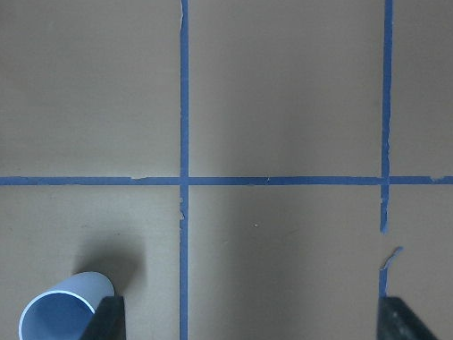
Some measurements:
I need to move sideways to line up with the cup at (54, 321), and the move is 19cm left.
The along-axis distance from the fingertips to the cup at (54, 321) works out to 28cm.
